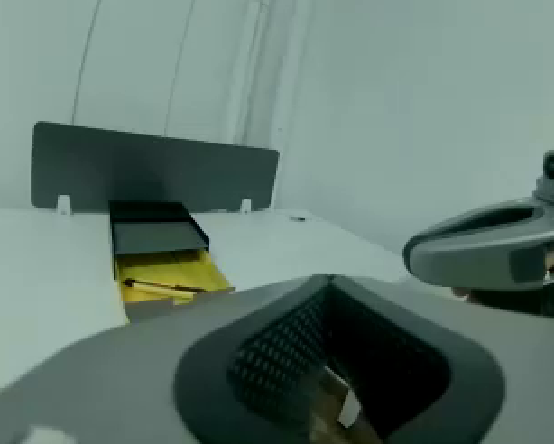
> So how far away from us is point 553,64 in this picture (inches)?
16.9
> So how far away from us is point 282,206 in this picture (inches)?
49.2
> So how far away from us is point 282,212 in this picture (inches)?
45.5
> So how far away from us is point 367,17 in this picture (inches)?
34.1
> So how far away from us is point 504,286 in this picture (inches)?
4.5
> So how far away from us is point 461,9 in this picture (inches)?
23.1
